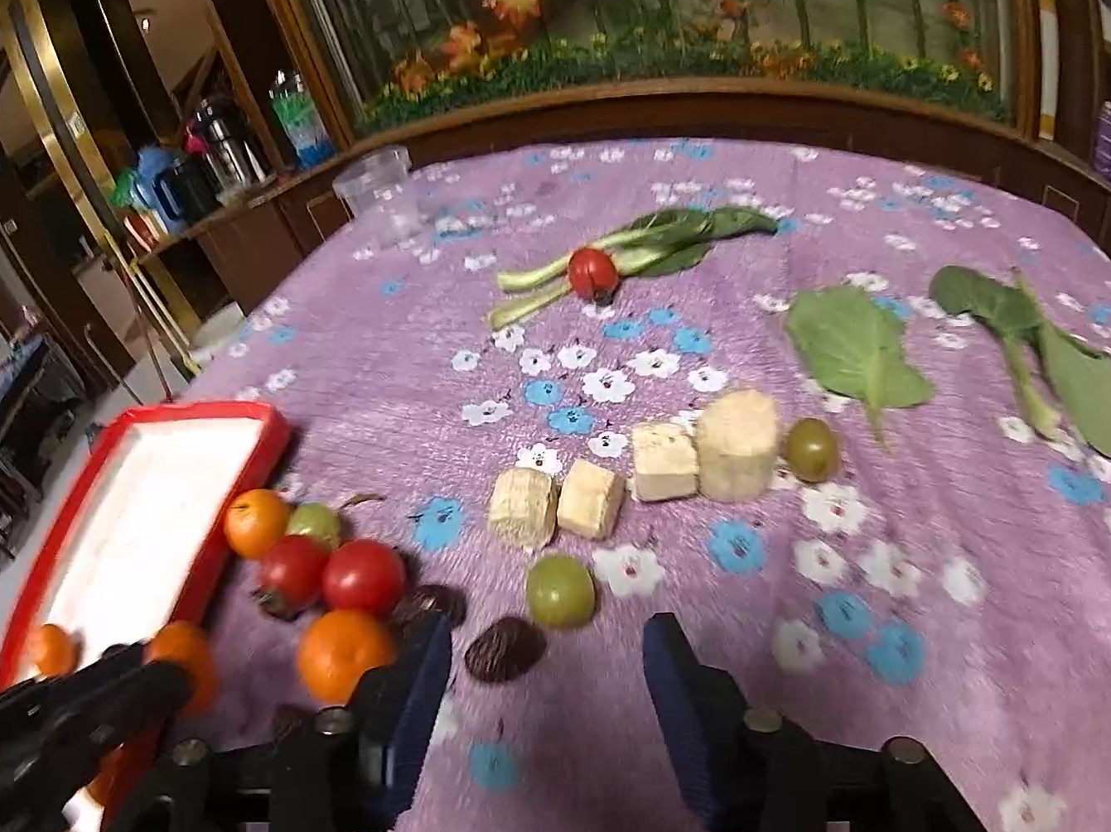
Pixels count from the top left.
A caption banner slides in from one edge of the photo. From which edge, top or bottom, must it come to cover the lone tomato near (592, 271) before the date?
[1] bottom
[2] top
-> 2
Pushing the held mandarin near (188, 656) in a straight line until it touches the date: which way does the held mandarin near (188, 656) travel in the camera's view, left or right?
[1] left
[2] right
-> 2
Looking from the camera, where would a wedge on the held mandarin near (188, 656) stop it from drifting sideways into the grape near (559, 590), left or right?
[1] right
[2] left
-> 1
First claim: the date is nearer the camera than the lone tomato near (592, 271). Second claim: the lone tomato near (592, 271) is nearer the camera than the date. Which is true, the second claim or the first claim?
[1] the second claim
[2] the first claim
-> 2
If this image loads line by line from the top down, which of the lone tomato near (592, 271) or the date appears on screen first?
[1] the lone tomato
[2] the date
-> 1
